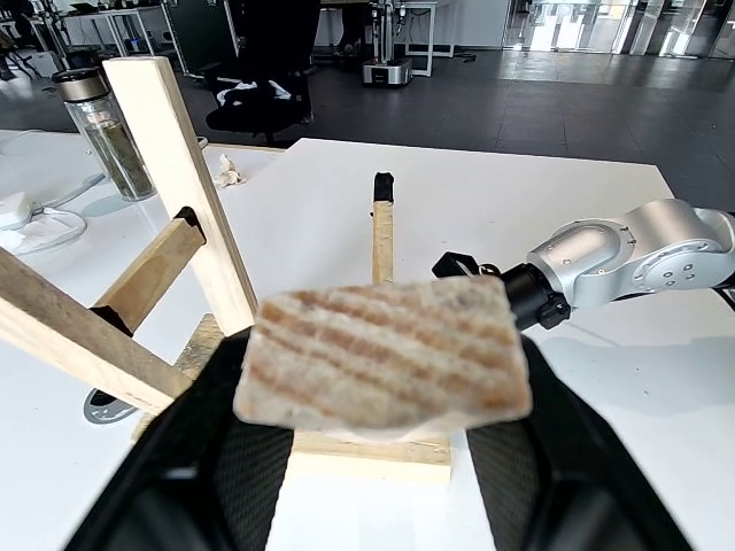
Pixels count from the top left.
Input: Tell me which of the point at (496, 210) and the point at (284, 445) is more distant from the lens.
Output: point at (496, 210)
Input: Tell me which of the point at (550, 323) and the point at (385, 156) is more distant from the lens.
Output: point at (385, 156)
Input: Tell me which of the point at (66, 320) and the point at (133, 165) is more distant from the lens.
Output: point at (133, 165)
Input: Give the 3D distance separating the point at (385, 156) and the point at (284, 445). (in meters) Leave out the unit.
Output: 0.680
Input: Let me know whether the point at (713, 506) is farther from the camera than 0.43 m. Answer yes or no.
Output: no
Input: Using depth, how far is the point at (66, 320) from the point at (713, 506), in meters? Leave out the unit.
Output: 0.395
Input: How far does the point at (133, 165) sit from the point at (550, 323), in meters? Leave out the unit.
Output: 0.651
